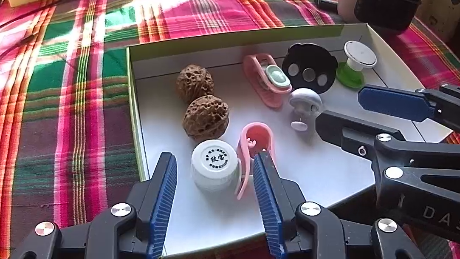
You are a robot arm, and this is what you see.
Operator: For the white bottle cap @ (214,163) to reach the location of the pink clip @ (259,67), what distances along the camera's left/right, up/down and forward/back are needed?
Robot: 3.5cm to the right, then 5.9cm up, then 5.4cm forward
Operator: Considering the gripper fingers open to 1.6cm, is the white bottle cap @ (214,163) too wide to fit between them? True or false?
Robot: true
